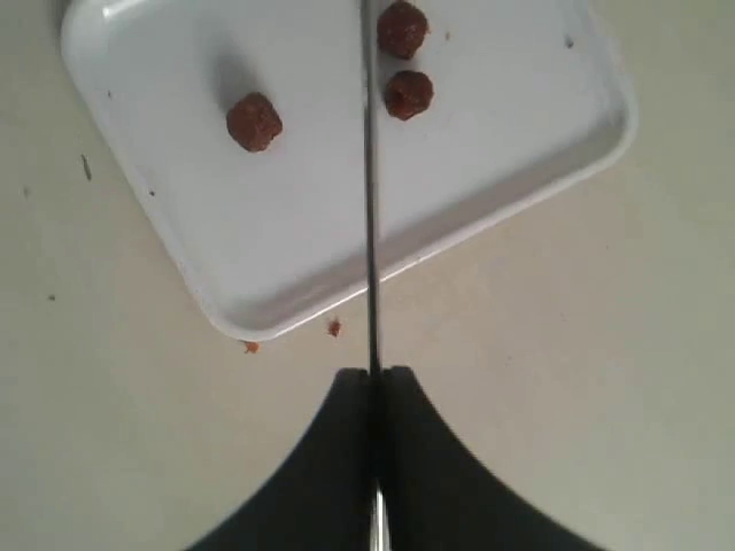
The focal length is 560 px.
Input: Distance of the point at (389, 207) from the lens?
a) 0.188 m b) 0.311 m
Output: b
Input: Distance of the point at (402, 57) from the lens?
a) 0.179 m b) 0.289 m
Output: b
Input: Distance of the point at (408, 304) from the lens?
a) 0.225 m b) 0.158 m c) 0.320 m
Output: c
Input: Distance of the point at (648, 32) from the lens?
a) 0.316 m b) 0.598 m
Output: a
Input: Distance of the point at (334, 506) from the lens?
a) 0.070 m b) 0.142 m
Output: a
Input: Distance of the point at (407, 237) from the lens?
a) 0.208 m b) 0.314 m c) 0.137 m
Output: b
